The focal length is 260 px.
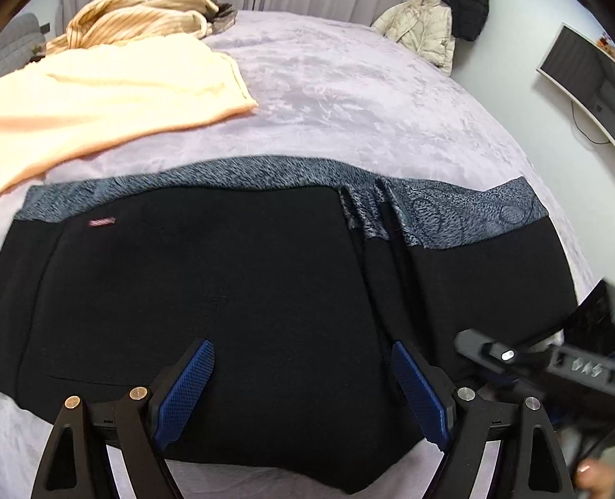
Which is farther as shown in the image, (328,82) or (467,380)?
(328,82)

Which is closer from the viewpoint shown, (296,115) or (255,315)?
(255,315)

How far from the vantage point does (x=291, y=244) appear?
16.2 centimetres

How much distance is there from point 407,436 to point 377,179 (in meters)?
0.191

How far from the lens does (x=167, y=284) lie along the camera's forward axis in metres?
0.134

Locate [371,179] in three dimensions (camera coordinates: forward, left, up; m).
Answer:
(0.208, -0.054, 0.059)

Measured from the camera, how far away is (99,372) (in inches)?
3.78

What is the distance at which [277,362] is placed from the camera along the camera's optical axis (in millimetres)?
121

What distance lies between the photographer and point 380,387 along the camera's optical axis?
0.124m

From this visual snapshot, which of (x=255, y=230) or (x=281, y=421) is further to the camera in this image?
(x=255, y=230)

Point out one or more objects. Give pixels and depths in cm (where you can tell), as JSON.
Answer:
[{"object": "lilac bed", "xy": [362, 111], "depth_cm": 31.2}, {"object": "monitor", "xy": [592, 83]}, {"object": "cream jacket", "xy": [421, 28]}, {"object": "peach towel", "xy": [91, 111]}, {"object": "grey-blue patterned lining strip", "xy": [466, 211], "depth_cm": 20.4}, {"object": "striped tan garment", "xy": [133, 20]}]

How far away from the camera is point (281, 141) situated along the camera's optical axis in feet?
0.807

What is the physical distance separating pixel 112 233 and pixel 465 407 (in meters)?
0.205

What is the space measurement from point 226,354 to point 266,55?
488 mm

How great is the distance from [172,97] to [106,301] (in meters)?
0.262

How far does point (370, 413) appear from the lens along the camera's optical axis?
0.381 ft

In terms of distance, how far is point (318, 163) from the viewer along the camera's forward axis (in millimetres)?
195

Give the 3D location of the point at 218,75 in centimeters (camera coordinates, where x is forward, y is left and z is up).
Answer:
(28.1, 11.9, 24.2)
